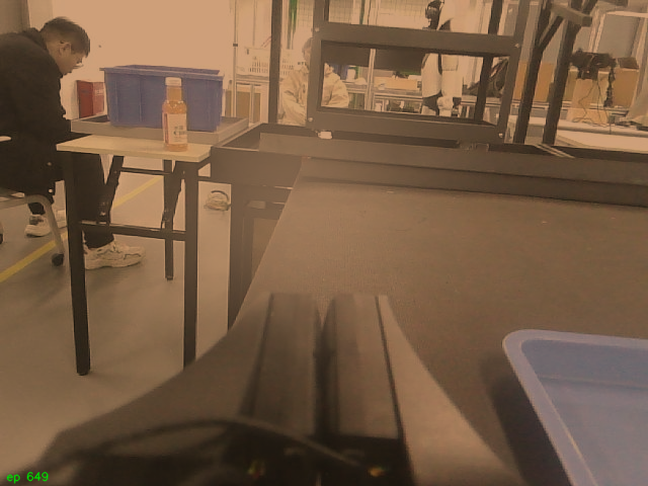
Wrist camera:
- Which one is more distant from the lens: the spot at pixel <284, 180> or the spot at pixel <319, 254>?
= spot at pixel <284, 180>
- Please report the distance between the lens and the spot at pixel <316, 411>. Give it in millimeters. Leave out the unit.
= 77
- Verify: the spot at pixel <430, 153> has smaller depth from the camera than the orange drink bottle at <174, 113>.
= yes
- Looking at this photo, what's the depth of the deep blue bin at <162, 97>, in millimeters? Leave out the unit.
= 1421
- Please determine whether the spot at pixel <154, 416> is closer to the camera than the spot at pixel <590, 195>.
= yes
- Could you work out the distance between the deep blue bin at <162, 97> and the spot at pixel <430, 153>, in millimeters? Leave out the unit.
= 811
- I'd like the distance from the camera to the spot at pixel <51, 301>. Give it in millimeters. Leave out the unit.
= 2346
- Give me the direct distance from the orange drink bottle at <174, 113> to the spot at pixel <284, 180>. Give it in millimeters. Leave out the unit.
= 348
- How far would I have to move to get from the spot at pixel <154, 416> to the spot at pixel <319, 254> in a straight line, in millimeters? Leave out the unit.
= 571
